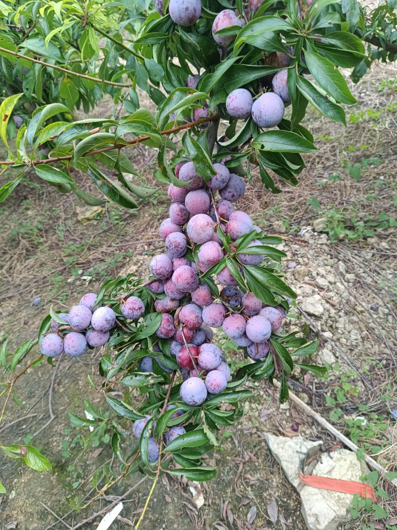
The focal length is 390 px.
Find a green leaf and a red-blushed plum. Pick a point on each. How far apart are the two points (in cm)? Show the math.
Green leaf: pixel (283, 142), depth: about 47.6 cm
Red-blushed plum: pixel (268, 110), depth: about 47.8 cm
Offset across the image: about 4.4 cm
Depth offset = 47.8 - 47.6 = 0.2 cm
Straight-line distance = sqrt(offset across the image^2 + depth offset^2) = sqrt(4.4^2 + 0.2^2) = 4.4 cm
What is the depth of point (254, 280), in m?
0.517
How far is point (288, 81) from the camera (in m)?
0.463
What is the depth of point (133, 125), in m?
0.462
